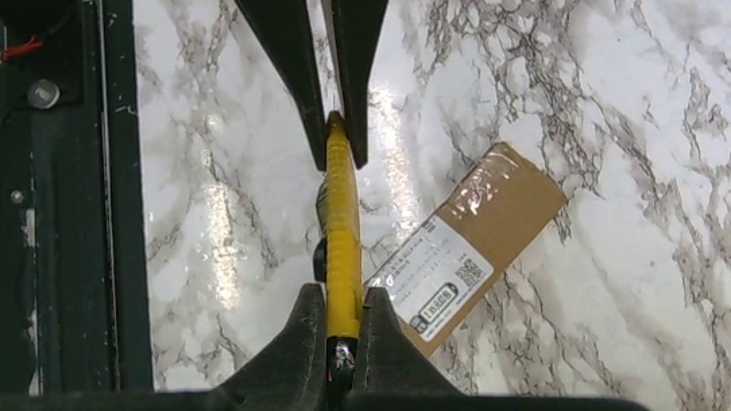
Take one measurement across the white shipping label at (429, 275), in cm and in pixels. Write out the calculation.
Real size ~ 6.1 cm
Opposite edges: (400, 248), (460, 305)
Size in pixels = sqrt((460 - 400)**2 + (305 - 248)**2) = 83 px
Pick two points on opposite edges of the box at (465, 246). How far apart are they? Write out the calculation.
Real size ~ 6.8 cm
Opposite edges: (432, 215), (498, 277)
Size in pixels = sqrt((498 - 432)**2 + (277 - 215)**2) = 91 px
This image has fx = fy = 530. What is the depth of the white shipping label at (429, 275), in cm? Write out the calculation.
Depth = focal length * real size / size in pixels = 530 * 6.1 / 83 = 39.0 cm
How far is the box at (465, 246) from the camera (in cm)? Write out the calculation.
Depth = focal length * real size / size in pixels = 530 * 6.8 / 91 = 39.6 cm
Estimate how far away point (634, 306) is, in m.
0.469
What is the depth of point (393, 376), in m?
0.087
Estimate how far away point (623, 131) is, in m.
0.500
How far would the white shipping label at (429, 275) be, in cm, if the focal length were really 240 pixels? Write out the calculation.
Depth = focal length * real size / size in pixels = 240 * 6.1 / 83 = 17.6 cm
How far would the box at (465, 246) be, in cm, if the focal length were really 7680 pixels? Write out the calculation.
Depth = focal length * real size / size in pixels = 7680 * 6.8 / 91 = 573.9 cm
